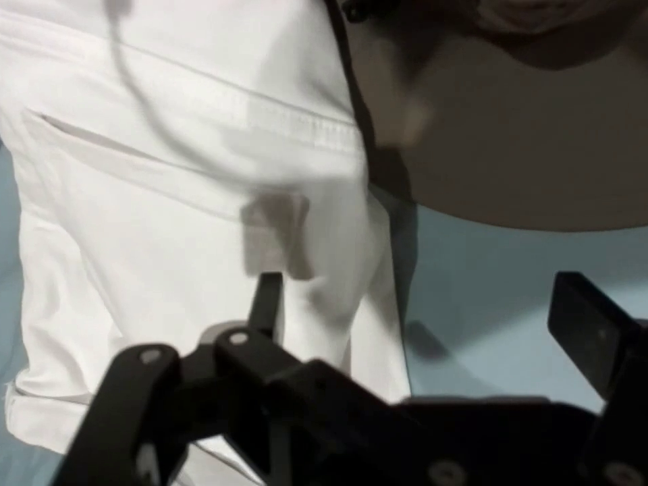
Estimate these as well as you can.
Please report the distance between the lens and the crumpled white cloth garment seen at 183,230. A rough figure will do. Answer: 19 cm.
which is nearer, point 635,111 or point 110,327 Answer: Point 635,111.
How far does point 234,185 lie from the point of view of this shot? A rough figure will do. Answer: 18 cm.
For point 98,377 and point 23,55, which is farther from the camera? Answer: Point 98,377.
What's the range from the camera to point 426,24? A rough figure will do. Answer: 19 cm.
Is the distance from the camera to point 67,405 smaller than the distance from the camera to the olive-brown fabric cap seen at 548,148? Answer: No.
